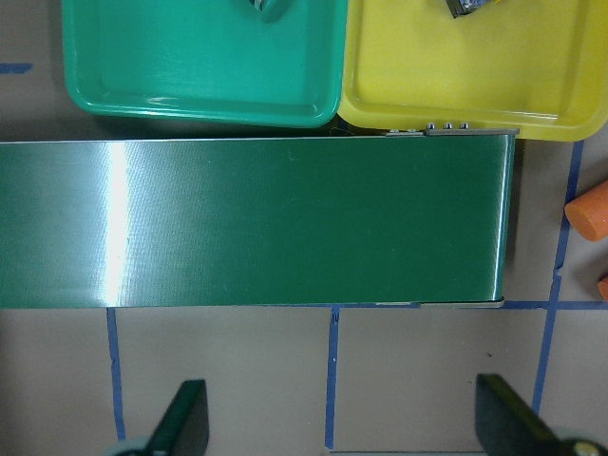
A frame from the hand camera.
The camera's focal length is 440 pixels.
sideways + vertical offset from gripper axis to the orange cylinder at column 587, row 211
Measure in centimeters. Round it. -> right by 26 cm, up by 4 cm
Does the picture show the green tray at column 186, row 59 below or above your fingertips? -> above
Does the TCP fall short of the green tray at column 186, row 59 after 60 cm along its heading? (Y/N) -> N
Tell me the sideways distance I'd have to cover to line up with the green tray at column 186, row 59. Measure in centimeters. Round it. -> left by 13 cm
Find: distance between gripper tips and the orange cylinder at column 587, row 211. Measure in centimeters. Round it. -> roughly 38 cm
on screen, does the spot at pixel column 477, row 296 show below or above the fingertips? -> above
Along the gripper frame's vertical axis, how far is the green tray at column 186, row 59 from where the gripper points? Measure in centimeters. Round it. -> up by 19 cm
